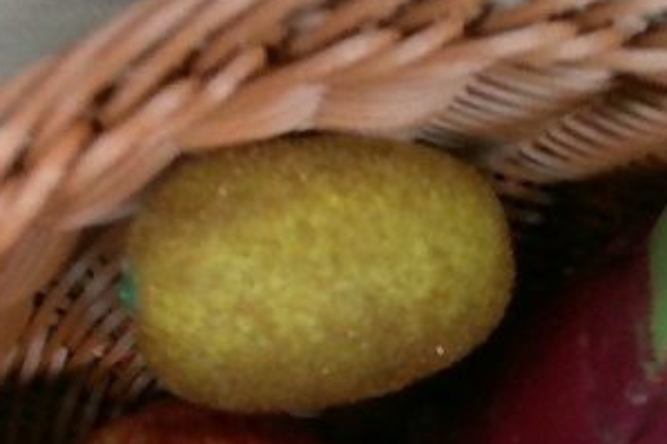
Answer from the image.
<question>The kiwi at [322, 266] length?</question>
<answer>Roughly 64 millimetres.</answer>
